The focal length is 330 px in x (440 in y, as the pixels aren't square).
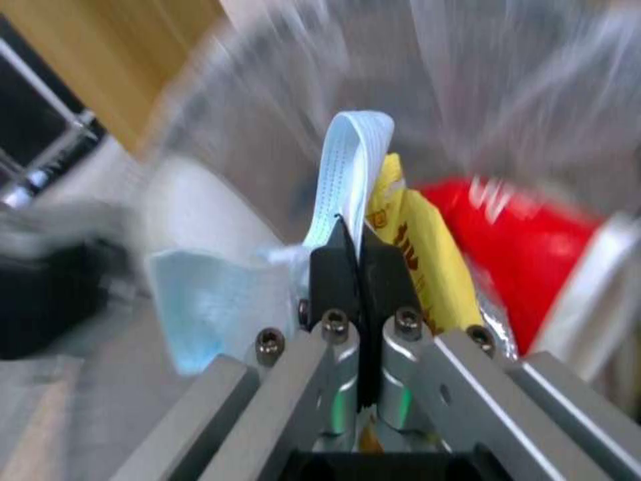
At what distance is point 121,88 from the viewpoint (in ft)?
1.534

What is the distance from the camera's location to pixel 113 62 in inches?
18.16

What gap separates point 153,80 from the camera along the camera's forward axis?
516mm

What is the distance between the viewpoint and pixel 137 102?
484mm

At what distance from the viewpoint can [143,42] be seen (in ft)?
1.678

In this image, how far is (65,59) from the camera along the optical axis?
415 millimetres

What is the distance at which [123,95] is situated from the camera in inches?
18.46

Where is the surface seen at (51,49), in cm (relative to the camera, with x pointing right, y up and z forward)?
(-34.3, 17.9, 40.5)

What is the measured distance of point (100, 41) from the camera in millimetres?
450

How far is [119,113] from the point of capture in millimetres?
463
